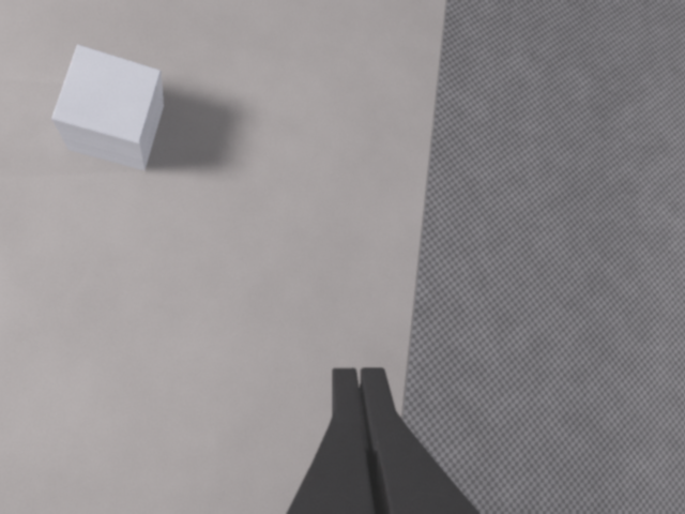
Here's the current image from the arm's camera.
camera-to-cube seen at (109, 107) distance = 217 millimeters
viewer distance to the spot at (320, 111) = 287 millimeters
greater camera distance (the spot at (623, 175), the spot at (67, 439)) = the spot at (623, 175)
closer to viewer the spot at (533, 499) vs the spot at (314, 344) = the spot at (314, 344)
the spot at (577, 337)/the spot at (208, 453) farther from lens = the spot at (577, 337)
